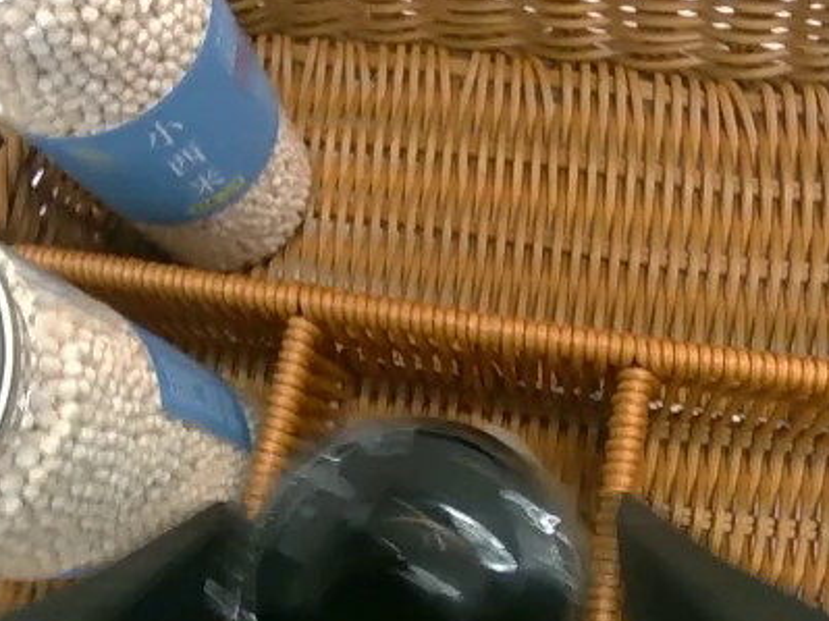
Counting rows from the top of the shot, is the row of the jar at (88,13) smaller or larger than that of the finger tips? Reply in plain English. The row number is smaller for the jar at (88,13).
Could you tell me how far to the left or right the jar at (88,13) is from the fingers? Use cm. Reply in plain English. My estimate is 6.2cm left.
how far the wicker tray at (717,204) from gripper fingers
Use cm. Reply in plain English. 15.7cm, roughly.
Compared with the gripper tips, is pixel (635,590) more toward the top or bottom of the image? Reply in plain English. Pixel (635,590) is closer to the bottom edge than the gripper tips.
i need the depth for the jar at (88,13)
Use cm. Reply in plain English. It's about 15.1cm away.
